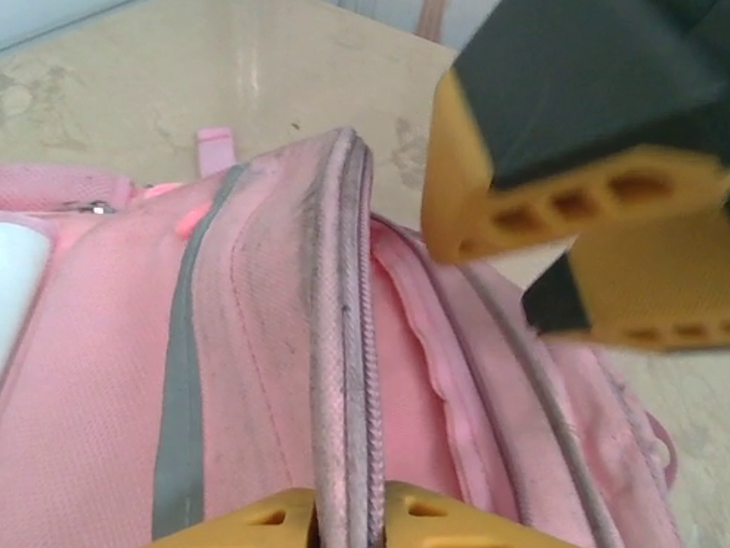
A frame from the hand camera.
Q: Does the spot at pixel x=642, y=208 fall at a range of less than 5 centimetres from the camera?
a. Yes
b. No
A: b
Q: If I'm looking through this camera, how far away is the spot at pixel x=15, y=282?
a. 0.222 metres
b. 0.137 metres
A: a
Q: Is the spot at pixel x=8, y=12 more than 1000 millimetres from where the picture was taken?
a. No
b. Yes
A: a
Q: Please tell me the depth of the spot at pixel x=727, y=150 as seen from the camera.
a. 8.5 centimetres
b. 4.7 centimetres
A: a
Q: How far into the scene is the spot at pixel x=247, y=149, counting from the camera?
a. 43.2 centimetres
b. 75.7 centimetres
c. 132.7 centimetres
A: a
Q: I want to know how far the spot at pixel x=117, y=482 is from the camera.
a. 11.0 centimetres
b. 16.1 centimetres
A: b
